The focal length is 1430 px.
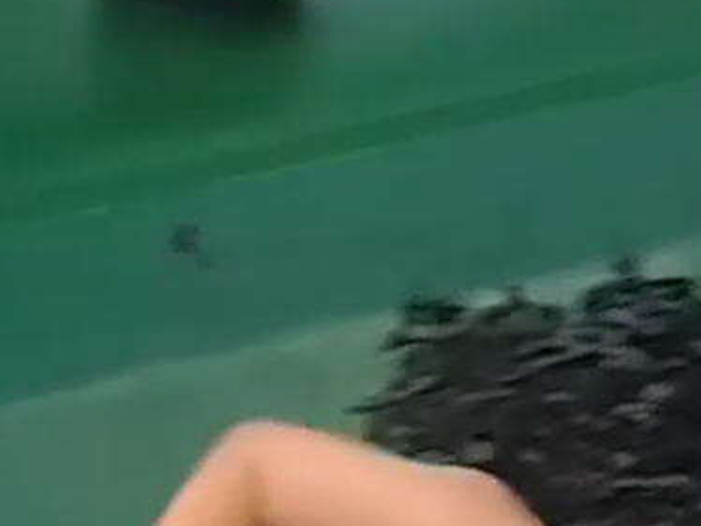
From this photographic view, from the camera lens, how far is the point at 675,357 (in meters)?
0.377

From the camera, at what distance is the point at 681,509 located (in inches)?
13.92

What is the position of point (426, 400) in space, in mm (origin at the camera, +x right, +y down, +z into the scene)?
(19, 34, 358)

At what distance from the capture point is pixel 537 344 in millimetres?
371

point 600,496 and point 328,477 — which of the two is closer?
point 328,477

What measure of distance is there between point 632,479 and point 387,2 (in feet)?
0.642

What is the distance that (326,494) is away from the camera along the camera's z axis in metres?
0.242

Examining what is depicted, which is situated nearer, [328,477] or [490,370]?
[328,477]

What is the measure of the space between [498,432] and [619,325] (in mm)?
46

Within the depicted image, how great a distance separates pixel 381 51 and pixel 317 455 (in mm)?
267

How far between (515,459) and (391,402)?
0.110 ft

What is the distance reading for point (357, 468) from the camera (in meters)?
0.245

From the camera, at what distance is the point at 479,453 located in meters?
0.347

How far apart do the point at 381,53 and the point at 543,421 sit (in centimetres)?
17.9

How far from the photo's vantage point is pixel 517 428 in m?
0.355

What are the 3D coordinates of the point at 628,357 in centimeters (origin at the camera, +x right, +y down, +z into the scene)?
(7.2, 2.4, 37.8)

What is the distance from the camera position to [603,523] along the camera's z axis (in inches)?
13.63

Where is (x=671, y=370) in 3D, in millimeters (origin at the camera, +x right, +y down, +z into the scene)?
(82, 27, 373)

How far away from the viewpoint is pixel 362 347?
37.1 centimetres

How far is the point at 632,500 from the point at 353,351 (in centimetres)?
7.8
